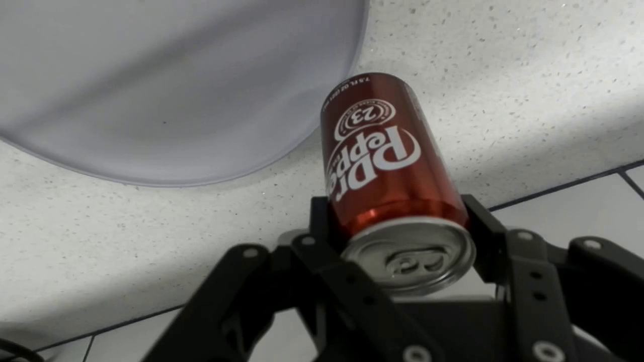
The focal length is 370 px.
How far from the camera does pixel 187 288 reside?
0.41 meters

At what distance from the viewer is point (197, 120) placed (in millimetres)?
259

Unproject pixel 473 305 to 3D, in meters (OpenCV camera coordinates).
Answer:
(0.037, 0.032, 0.091)

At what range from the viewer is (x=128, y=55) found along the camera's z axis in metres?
0.22

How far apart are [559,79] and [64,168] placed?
0.38 m

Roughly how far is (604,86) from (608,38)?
0.04 m

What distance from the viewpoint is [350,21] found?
0.22m

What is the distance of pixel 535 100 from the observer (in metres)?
0.27

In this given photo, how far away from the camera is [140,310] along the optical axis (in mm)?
439

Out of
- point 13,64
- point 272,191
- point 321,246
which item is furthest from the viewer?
point 272,191

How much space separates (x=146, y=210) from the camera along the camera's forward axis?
324 mm

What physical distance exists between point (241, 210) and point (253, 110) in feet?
0.37

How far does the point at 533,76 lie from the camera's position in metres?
0.26

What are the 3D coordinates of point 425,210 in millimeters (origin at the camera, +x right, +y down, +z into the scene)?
(35, 12, 128)

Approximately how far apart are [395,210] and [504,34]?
175 millimetres

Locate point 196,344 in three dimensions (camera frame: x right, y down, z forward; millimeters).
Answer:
(-28, 37, 80)

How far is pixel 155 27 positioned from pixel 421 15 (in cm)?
15.9

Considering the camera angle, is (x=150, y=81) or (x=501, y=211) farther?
(x=501, y=211)

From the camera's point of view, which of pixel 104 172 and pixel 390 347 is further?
pixel 104 172

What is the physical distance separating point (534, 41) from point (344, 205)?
0.19m

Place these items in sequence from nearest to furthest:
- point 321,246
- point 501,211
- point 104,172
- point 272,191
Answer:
point 321,246 < point 104,172 < point 272,191 < point 501,211

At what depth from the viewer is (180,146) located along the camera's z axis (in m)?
0.27

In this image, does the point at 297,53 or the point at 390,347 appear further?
the point at 297,53
